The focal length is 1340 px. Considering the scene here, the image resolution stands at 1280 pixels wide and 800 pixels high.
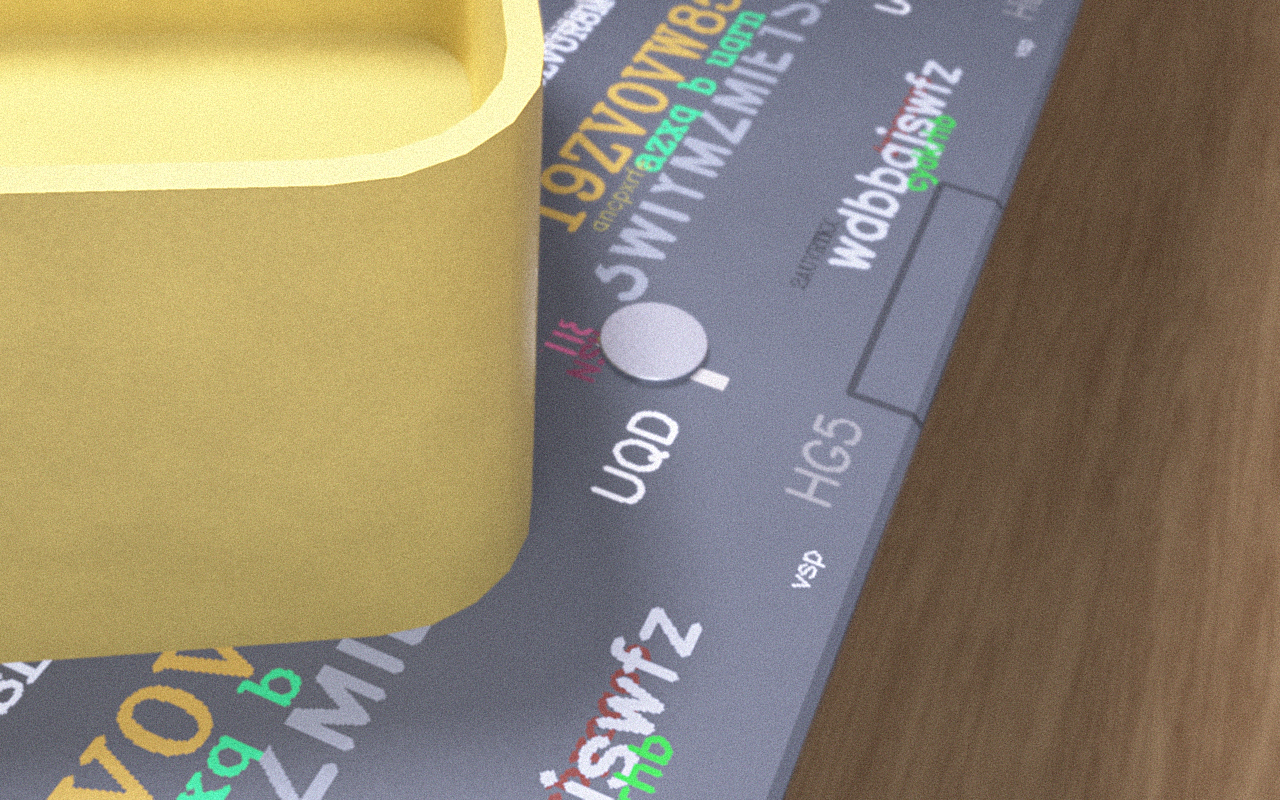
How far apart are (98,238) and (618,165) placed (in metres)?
0.153

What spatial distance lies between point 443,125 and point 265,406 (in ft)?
0.435

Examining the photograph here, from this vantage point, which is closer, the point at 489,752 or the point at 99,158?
the point at 489,752

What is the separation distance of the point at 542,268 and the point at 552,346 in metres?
0.021

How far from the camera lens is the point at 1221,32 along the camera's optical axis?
5.064 feet

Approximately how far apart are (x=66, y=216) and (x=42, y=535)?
0.054 meters

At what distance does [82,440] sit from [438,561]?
52mm

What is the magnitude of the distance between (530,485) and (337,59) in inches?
5.12

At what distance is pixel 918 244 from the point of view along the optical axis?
0.269 metres

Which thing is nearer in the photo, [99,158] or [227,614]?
[227,614]

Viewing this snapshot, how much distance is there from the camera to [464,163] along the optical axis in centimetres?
14.2

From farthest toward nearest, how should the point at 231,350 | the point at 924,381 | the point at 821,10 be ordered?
the point at 821,10
the point at 924,381
the point at 231,350

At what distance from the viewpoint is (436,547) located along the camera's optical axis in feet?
0.614

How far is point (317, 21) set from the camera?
295 mm

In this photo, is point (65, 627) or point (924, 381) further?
point (924, 381)

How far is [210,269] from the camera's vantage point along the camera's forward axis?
0.467ft

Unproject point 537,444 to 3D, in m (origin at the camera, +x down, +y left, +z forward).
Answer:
(0.007, 0.017, 0.225)

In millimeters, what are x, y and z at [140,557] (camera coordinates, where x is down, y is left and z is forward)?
(21, 66, 177)

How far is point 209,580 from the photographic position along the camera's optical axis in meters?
0.182

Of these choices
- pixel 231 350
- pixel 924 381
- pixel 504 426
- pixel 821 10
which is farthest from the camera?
pixel 821 10

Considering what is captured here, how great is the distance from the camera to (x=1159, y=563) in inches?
39.88

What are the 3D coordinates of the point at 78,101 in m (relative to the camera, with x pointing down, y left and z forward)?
(-0.061, 0.115, 0.274)

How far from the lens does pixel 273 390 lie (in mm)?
157
